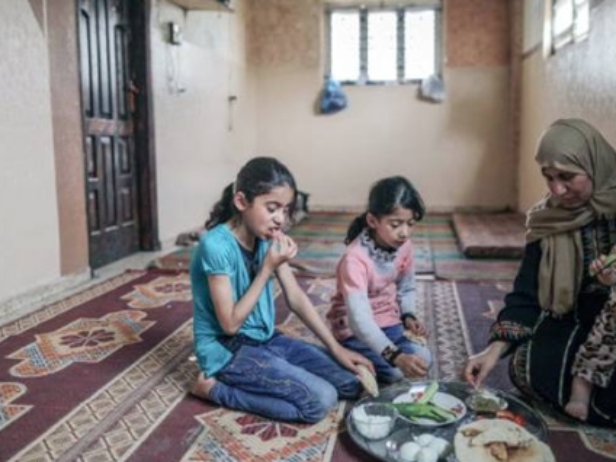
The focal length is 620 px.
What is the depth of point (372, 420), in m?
1.65
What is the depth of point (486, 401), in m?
1.77
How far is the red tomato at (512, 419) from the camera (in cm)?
168.8
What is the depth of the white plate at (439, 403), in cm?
180.1
